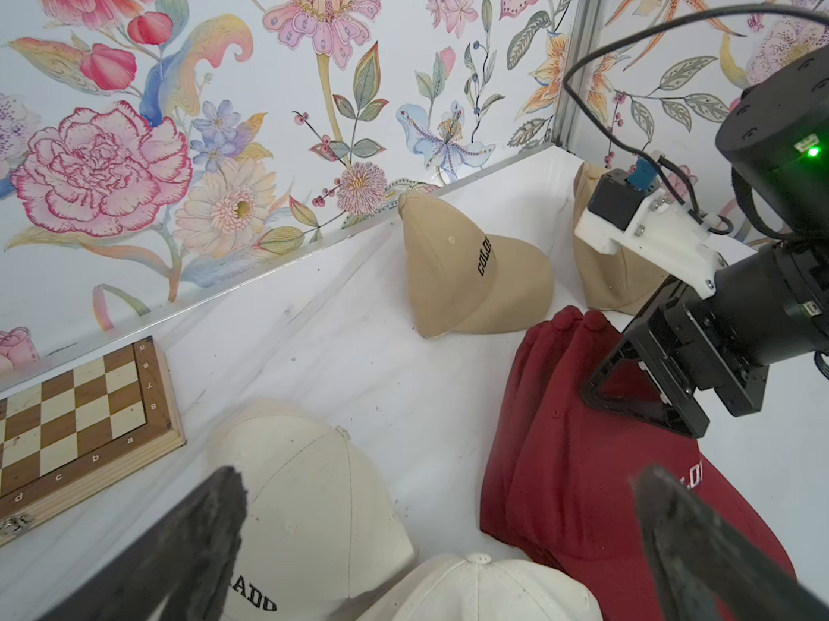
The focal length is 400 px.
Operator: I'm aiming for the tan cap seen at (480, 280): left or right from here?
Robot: I'd say right.
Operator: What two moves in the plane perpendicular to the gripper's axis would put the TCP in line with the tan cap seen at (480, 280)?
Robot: It's 4.6 centimeters to the right and 14.4 centimeters down.
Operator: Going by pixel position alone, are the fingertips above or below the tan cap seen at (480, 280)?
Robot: In the picture, the fingertips are below the tan cap seen at (480, 280).
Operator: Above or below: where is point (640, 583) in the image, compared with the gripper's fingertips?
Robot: In the image, point (640, 583) is below the gripper's fingertips.
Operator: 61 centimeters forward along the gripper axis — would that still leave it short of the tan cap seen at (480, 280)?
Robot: no
